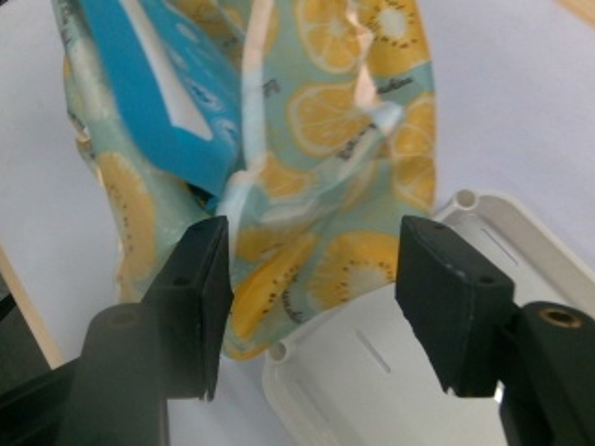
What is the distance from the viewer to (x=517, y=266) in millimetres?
294

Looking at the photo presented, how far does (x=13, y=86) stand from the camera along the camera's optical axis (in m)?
0.391

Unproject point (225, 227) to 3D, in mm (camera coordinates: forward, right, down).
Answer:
(95, -17, 1)

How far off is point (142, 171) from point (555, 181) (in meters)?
0.311

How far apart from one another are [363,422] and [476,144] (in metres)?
0.226

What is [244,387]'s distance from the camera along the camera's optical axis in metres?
0.295

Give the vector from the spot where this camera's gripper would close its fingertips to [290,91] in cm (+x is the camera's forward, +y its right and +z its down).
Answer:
(1.4, -0.6, -4.8)

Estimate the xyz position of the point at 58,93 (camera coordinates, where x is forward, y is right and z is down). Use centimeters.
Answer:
(38.0, -23.3, -12.6)

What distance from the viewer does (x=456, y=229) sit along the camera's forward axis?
306mm

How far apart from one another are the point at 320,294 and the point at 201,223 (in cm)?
7.0

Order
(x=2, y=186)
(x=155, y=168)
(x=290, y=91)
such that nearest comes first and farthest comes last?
(x=155, y=168)
(x=290, y=91)
(x=2, y=186)

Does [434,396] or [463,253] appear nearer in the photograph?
[463,253]

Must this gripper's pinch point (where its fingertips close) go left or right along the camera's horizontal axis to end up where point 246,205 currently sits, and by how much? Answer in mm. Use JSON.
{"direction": "left", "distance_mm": 18}

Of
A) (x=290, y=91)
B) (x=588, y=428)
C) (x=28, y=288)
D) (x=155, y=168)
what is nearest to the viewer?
(x=588, y=428)

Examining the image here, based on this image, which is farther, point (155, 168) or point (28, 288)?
point (28, 288)

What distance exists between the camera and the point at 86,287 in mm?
332

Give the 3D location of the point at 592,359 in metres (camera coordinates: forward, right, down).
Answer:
(0.059, 0.041, 0.019)

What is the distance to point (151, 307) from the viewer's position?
0.067 meters

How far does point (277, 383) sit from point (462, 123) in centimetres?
24.4

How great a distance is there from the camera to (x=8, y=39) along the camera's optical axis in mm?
405

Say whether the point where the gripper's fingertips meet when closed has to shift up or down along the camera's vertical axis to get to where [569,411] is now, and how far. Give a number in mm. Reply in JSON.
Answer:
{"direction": "down", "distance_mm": 17}

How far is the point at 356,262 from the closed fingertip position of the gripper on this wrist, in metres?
0.045

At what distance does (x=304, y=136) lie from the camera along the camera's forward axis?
0.457ft

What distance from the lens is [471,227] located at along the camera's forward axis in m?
0.305

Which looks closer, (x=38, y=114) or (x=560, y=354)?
(x=560, y=354)

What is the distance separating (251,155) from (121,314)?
2.89 inches
